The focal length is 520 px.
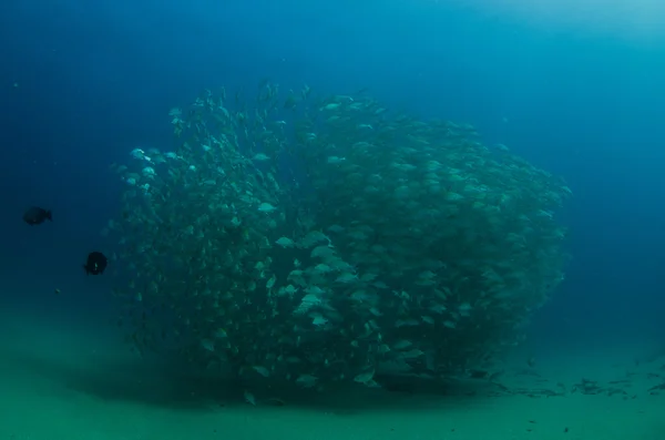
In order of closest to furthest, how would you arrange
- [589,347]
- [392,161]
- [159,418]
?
1. [159,418]
2. [392,161]
3. [589,347]

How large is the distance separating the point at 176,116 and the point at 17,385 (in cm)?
567

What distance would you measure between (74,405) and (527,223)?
28.6ft

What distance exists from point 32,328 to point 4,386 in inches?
261

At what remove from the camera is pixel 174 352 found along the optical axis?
10914mm

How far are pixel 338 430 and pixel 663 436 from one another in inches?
180

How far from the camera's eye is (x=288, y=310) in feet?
29.6

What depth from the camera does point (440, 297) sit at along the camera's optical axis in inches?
350

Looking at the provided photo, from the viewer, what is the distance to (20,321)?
1514 cm

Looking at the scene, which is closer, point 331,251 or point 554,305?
point 331,251

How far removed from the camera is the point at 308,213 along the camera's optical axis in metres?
9.63

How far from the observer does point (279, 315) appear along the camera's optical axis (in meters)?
9.04

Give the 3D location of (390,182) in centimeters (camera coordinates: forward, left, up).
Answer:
(923, -104, 67)

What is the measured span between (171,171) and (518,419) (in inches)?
293

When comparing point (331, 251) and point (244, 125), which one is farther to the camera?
point (244, 125)

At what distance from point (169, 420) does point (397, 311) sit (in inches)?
165

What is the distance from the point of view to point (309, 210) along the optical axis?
32.0 feet

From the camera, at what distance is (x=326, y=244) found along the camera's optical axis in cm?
904

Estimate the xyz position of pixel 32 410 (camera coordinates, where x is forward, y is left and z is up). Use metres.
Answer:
(7.60, 4.40, -2.80)

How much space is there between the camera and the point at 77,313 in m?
18.0

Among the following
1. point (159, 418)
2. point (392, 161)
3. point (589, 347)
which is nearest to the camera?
point (159, 418)

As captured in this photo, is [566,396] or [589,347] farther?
[589,347]

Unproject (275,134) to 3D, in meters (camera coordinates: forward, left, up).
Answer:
(10.31, 1.14, 1.70)
